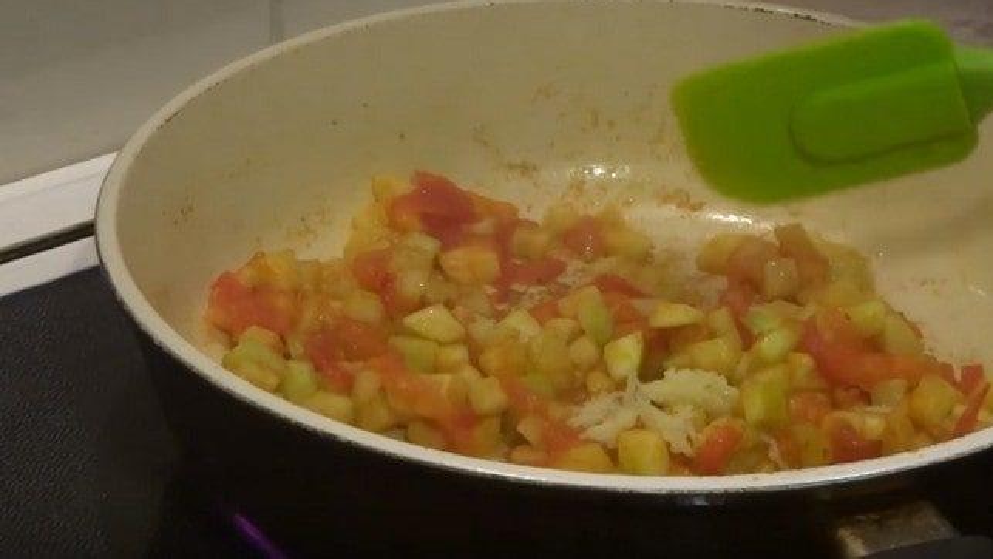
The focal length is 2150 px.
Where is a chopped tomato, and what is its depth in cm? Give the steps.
Pixel: (857, 362)
Edges: (800, 346), (924, 374)
Size in the image = √((924 - 800)² + (374 - 346)²) = 127 px
Physical size ≈ 3.1 cm
Distance from the camera = focal length · physical size / size in the image = 2150 · 3.1 / 127 = 52.5 cm
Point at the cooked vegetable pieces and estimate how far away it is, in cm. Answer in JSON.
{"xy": [589, 340], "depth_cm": 53.0}
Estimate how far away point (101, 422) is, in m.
0.526
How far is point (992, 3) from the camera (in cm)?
67.5
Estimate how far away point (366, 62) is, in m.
0.589
